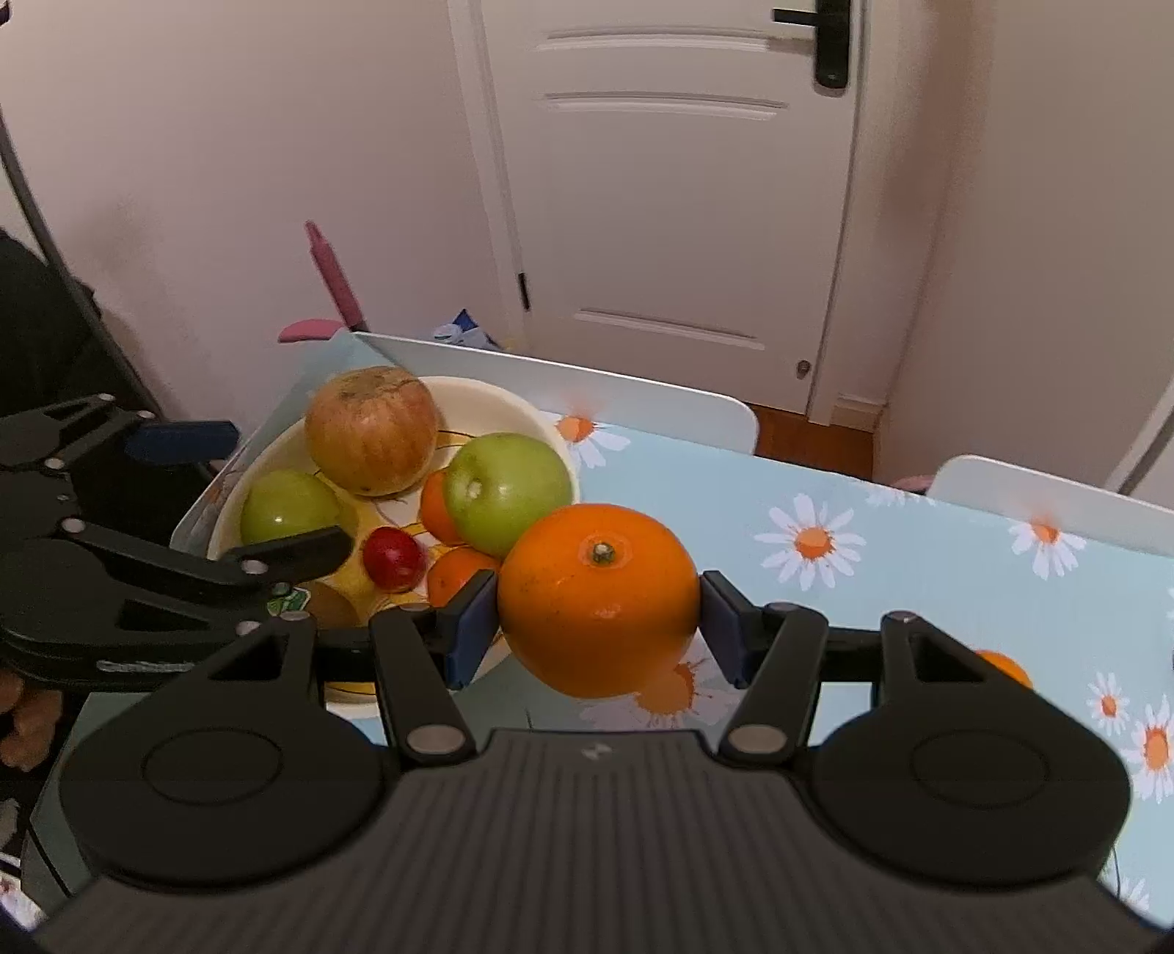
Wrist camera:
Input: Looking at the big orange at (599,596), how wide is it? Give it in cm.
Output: 4.8 centimetres.
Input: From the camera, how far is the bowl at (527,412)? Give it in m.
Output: 0.286 metres.
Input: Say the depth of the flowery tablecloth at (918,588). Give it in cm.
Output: 23.0 centimetres.
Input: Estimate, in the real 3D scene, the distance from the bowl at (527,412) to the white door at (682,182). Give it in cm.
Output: 94.4 centimetres.
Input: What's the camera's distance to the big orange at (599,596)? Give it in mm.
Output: 119 millimetres.
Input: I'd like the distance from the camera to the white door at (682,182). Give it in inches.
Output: 40.5 inches.
